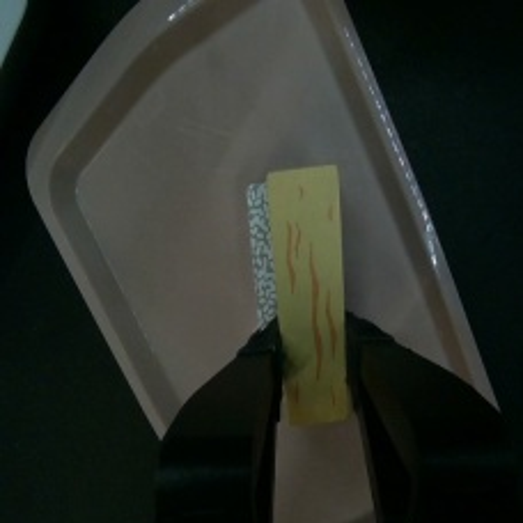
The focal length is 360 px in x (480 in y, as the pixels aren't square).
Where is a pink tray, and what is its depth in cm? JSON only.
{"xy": [164, 164], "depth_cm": 16.0}
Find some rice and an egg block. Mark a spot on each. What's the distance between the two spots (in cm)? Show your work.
Rice: pixel (260, 251), depth ≈ 14.3 cm
Egg block: pixel (306, 278), depth ≈ 12.5 cm
Difference in the image plane ≈ 2.0 cm
Depth difference = 14.3 − 12.5 = 1.8 cm
Straight-line distance = √(difference in the image plane² + depth difference²) = √(2.0² + 1.8²) = 2.7 cm
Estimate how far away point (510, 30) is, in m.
0.143
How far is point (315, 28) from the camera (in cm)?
14.6
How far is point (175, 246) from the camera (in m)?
0.166
